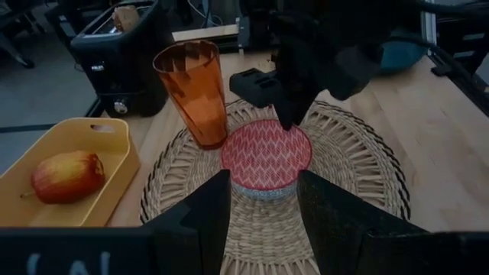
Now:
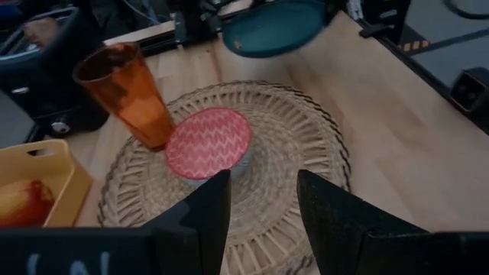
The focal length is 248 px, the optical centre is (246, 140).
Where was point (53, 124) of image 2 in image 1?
[115, 103]
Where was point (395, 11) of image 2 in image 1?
[471, 53]
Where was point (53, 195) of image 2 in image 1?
[104, 171]
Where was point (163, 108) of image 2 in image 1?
[224, 110]
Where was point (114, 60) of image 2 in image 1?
[190, 56]
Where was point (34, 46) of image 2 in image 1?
[115, 29]
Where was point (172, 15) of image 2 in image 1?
[237, 19]
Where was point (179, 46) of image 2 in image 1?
[240, 50]
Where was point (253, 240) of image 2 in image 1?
[294, 263]
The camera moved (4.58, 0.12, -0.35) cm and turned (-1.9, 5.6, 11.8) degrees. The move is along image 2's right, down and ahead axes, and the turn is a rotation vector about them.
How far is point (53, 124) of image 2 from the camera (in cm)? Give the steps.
Same point in image 1: (115, 103)
Lens distortion: small
With the camera's turn undone = (115, 103) rotated by (1.9, -5.6, -11.8) degrees = (76, 124)
Parallax in x = 76 - 53 = 23 px
Pixels from centre = 76 - 246 = -170 px
Depth = (focal length · move right - pixels from centre · move ahead) / parallax = (248 · 4.58 - (-170) · (-0.35)) / 23 = (1135.84 - 59.5) / 23 = 1076.34 / 23 = 46.8 cm
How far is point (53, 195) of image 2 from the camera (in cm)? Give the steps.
Same point in image 1: (104, 171)
Lens distortion: small
With the camera's turn undone = (104, 171) rotated by (1.9, -5.6, -11.8) degrees = (80, 197)
Parallax in x = 80 - 53 = 27 px
Pixels from centre = 80 - 246 = -166 px
Depth = (focal length · move right - pixels from centre · move ahead) / parallax = (248 · 4.58 - (-166) · (-0.35)) / 27 = (1135.84 - 58.1) / 27 = 1077.74 / 27 = 39.9 cm
